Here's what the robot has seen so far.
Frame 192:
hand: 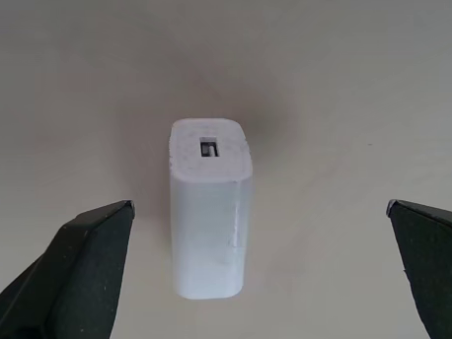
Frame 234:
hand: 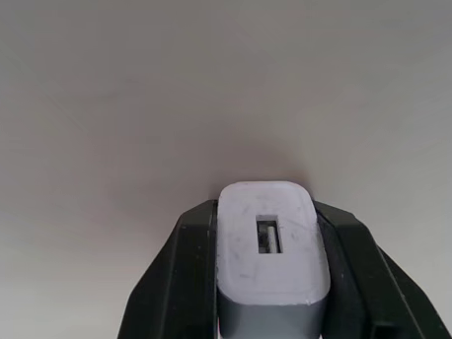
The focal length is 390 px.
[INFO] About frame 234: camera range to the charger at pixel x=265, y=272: 77 millimeters
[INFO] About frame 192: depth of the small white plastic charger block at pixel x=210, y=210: 105 millimeters
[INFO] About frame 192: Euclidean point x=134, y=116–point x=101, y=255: 57 millimeters
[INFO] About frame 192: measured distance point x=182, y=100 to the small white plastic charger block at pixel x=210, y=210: 39 millimeters
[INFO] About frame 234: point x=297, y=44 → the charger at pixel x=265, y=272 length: 47 millimeters
